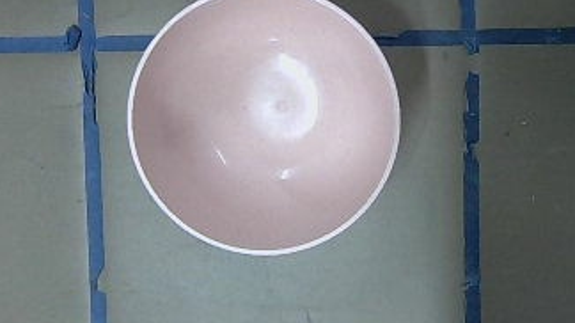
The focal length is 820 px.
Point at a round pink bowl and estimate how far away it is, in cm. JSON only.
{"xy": [265, 112], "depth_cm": 51.1}
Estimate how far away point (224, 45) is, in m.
0.498
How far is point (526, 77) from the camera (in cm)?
51.6
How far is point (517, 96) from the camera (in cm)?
51.7
